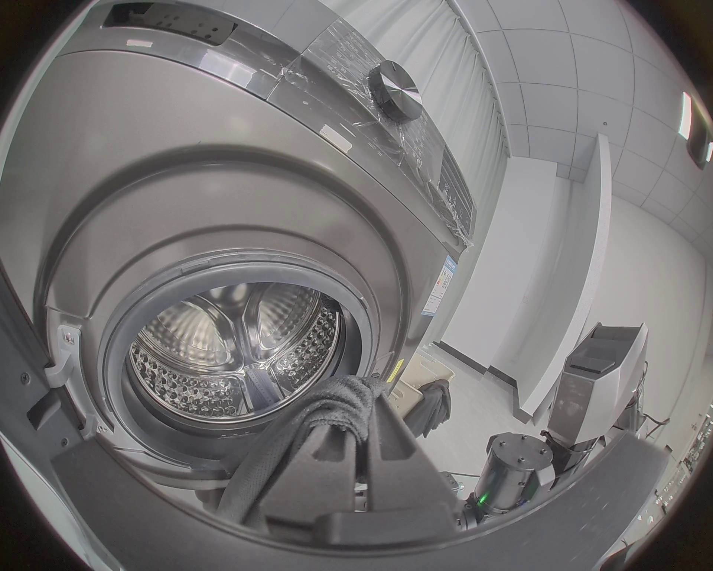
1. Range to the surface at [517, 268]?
184.9 centimetres.
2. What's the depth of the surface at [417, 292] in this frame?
29.2 centimetres.
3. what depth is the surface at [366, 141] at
13.9 centimetres.
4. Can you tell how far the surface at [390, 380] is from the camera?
36.1 centimetres.
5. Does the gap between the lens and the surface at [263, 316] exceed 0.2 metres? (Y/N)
Y.
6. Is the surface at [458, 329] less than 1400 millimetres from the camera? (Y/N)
N.
